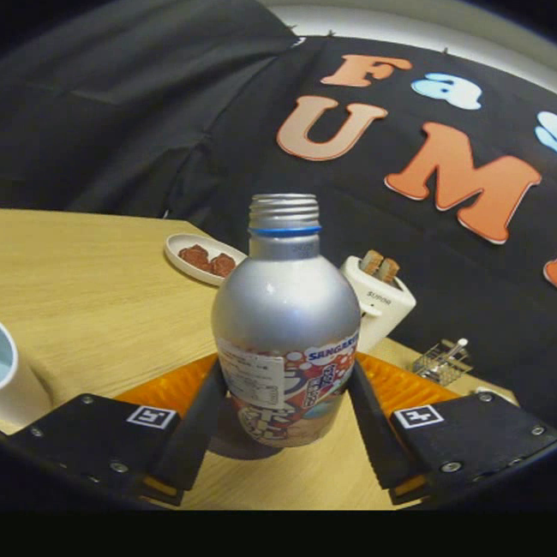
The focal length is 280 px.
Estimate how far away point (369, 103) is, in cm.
65.4
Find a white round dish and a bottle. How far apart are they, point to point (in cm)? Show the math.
White round dish: pixel (179, 241), depth: about 55.7 cm
Bottle: pixel (285, 309), depth: about 9.6 cm
Difference in the image plane: about 22.2 cm
Depth difference = 55.7 - 9.6 = 46.1 cm
Total distance = sqrt(difference in the image plane^2 + depth difference^2) = sqrt(22.2^2 + 46.1^2) = 51.2 cm
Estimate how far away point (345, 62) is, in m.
0.667
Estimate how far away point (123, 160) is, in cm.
70.2
